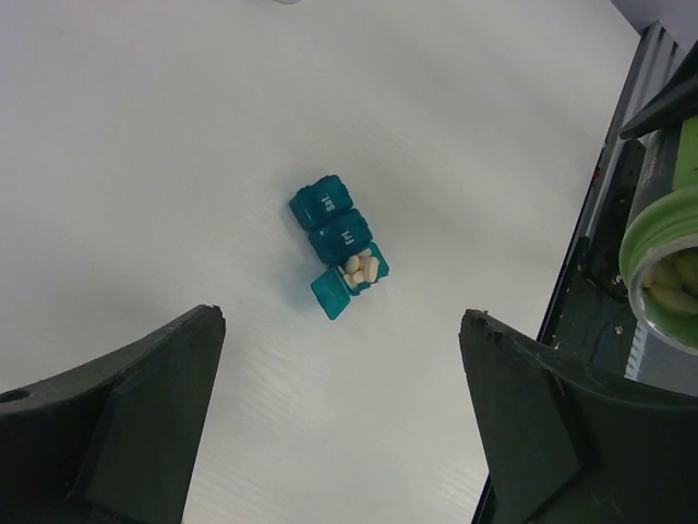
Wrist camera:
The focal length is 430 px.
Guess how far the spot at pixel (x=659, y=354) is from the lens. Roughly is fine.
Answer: I'd say 48 centimetres.
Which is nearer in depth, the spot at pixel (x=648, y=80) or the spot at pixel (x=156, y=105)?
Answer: It's the spot at pixel (x=156, y=105).
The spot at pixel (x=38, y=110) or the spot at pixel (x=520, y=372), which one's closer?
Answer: The spot at pixel (x=520, y=372) is the nearer one.
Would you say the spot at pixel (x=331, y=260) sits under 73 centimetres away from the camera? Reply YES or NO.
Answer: YES
